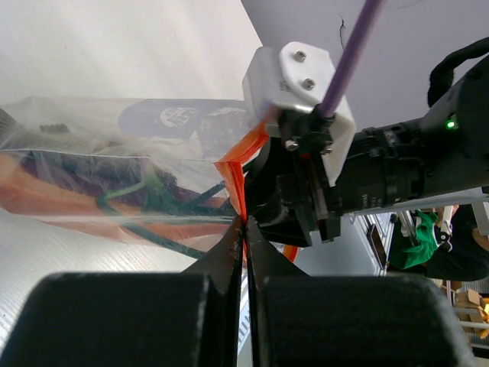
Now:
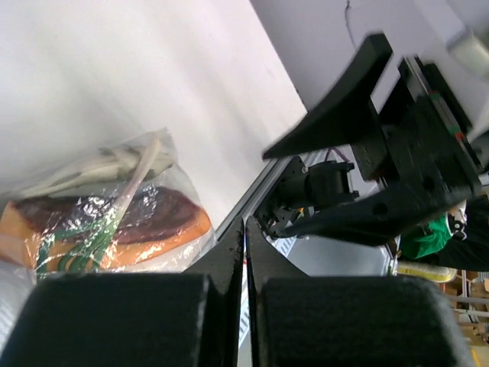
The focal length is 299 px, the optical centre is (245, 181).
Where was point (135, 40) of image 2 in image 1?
[140, 52]
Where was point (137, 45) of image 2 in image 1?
[142, 57]
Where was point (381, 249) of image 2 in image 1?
[371, 259]
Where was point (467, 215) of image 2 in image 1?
[452, 227]
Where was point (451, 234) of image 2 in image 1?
[438, 245]
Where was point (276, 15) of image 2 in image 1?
[274, 31]
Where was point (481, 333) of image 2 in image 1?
hidden
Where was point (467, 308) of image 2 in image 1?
hidden
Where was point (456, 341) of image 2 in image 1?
on the gripper
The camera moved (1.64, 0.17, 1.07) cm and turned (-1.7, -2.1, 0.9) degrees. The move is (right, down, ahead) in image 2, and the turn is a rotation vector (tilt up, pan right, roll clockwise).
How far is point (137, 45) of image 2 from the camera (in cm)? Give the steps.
Match in image 1: (142, 57)
Lens distortion: small
With the camera's turn undone = (142, 57) rotated by (1.7, 2.1, -0.9) degrees = (151, 50)
Disparity in x = 151 - 137 = 14 px
Pixels from centre = 151 - 245 = -94 px
Depth = (focal length * move right - pixels from centre * move ahead) / disparity = (299 * 1.64 - (-94) * 1.07) / 14 = (490.36 - (-100.58)) / 14 = 590.94 / 14 = 42.2 cm
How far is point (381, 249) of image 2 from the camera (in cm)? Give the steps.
Match in image 1: (371, 259)
Lens distortion: small
With the camera's turn undone = (371, 259) rotated by (1.7, 2.1, -0.9) degrees = (384, 249)
Disparity in x = 384 - 381 = 3 px, too small to triangulate
Depth: about 92.1 cm
